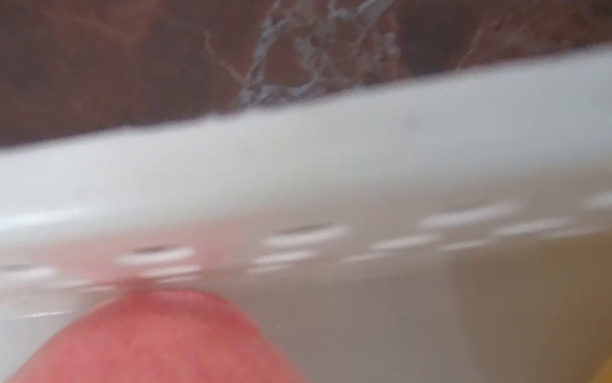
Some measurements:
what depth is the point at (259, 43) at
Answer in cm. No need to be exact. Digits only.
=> 12
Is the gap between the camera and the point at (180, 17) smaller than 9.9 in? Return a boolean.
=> True
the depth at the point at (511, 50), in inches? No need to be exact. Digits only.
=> 5
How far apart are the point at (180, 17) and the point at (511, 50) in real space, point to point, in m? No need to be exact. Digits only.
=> 0.08
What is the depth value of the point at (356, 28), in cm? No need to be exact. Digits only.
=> 13
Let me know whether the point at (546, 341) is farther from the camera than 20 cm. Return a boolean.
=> False
